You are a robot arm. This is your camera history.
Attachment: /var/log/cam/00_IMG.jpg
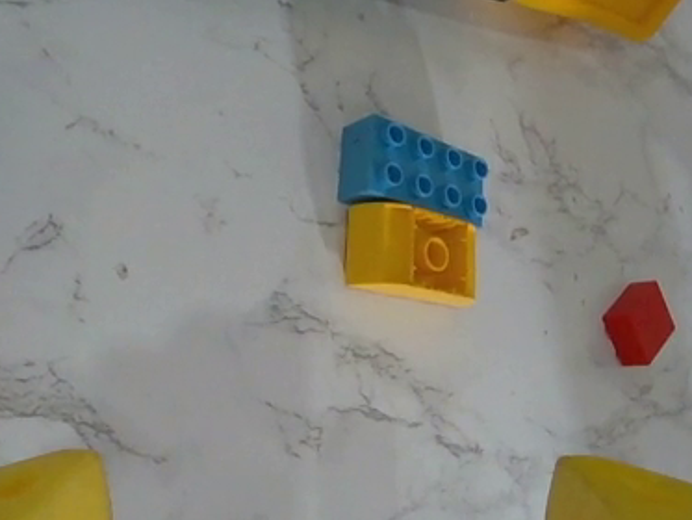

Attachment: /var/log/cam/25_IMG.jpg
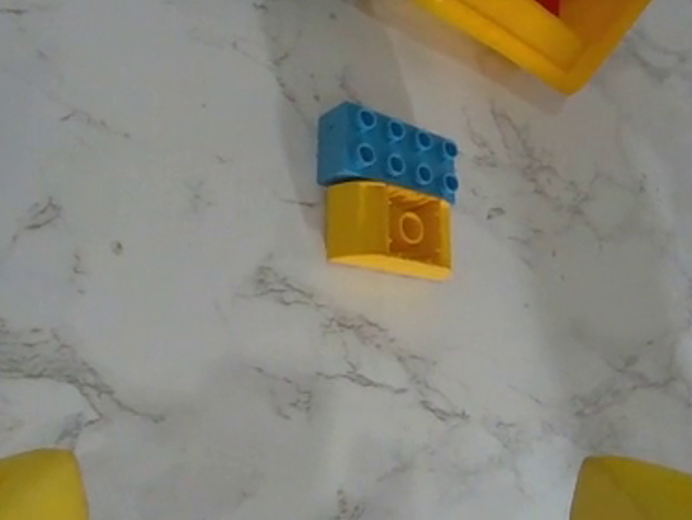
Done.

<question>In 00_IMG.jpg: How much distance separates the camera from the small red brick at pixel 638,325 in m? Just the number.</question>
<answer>0.384</answer>
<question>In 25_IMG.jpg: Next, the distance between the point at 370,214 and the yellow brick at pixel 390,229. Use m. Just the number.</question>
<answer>0.013</answer>
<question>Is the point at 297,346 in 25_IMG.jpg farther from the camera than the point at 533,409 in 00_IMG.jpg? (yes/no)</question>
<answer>No</answer>
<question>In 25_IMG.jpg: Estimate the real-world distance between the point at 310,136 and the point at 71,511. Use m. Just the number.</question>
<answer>0.237</answer>
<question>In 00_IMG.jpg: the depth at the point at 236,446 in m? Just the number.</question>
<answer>0.243</answer>
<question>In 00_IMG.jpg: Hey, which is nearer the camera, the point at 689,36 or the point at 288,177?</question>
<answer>point at 288,177</answer>
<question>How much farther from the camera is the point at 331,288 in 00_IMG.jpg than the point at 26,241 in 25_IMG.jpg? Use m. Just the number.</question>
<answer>0.048</answer>
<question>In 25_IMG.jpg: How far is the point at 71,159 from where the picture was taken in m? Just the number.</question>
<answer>0.244</answer>
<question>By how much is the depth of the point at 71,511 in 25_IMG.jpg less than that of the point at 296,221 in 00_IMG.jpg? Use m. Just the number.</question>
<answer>0.182</answer>
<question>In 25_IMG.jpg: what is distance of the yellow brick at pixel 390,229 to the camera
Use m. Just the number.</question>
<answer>0.304</answer>
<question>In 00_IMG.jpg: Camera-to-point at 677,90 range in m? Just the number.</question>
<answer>0.485</answer>
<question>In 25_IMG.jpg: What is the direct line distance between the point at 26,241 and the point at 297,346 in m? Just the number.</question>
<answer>0.108</answer>
